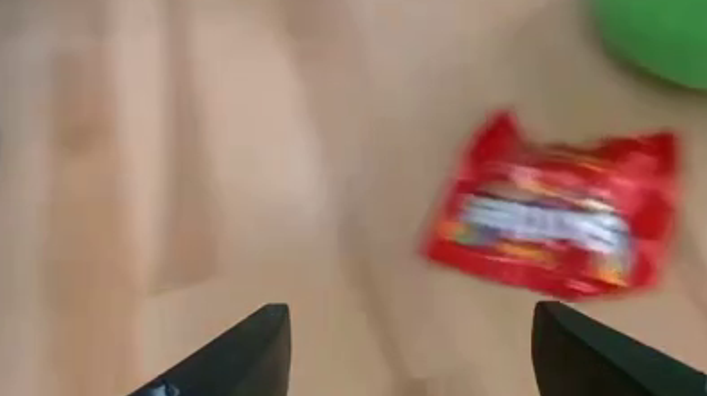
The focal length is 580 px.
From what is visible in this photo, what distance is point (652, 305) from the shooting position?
200mm

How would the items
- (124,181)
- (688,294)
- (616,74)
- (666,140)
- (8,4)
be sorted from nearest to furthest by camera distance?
(688,294)
(666,140)
(616,74)
(124,181)
(8,4)

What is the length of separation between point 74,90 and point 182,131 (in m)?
0.079

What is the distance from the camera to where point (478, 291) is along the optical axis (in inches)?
8.54

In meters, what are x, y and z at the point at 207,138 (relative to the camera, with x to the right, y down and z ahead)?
(-0.070, -0.028, 0.284)

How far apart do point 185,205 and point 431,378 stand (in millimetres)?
136

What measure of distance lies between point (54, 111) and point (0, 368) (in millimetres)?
138

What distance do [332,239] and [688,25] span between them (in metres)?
0.151

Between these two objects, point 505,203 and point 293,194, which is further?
point 293,194

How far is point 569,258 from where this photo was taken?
0.208 meters

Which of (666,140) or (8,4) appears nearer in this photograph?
(666,140)

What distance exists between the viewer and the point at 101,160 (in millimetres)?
292

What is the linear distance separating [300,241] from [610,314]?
12.3cm

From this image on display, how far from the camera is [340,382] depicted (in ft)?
0.694

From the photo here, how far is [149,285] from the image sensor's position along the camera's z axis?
0.250m

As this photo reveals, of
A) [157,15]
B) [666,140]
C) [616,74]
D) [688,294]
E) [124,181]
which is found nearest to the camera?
[688,294]

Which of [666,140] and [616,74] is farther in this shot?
[616,74]

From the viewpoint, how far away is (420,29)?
0.288 metres

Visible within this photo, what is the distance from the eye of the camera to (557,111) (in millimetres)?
248

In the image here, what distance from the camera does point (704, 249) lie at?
0.205 m

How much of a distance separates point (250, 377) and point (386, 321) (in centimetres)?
14.6

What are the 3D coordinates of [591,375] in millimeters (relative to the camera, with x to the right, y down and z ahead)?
(34, 26, 81)

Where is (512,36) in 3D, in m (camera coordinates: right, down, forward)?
(0.074, -0.074, 0.273)
